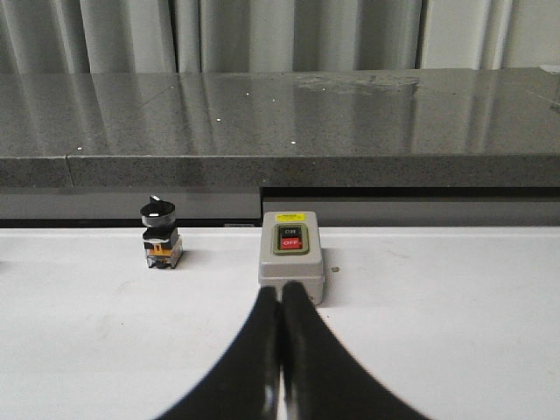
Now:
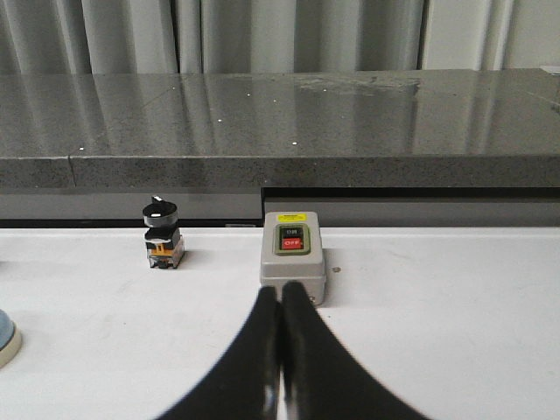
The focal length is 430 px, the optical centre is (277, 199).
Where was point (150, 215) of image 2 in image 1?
[148, 215]
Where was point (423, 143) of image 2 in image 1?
[422, 142]
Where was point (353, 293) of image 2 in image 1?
[352, 293]
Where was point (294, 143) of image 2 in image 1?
[293, 142]
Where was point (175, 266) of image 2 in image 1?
[173, 266]
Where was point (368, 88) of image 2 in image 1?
[367, 87]
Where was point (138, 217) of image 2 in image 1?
[136, 217]
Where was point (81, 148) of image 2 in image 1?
[79, 147]
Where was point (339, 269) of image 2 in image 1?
[337, 269]
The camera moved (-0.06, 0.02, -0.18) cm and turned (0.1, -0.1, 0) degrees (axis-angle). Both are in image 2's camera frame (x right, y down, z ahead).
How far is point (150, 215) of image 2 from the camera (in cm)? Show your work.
Match in image 1: (148, 215)
Lens distortion: small
Corrected for the turn = (148, 215) rotated by (-0.1, 0.1, 0) degrees = (149, 216)
Parallax in x = 149 - 150 = -1 px, too small to triangulate
Depth by eye ≈ 43.4 cm
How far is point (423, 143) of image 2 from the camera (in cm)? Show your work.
Match in image 1: (422, 142)
Lens distortion: small
Corrected for the turn = (422, 142) rotated by (-0.1, 0.1, 0) degrees = (423, 143)
Parallax in x = 423 - 423 = 0 px, too small to triangulate
Depth by eye ≈ 52.5 cm
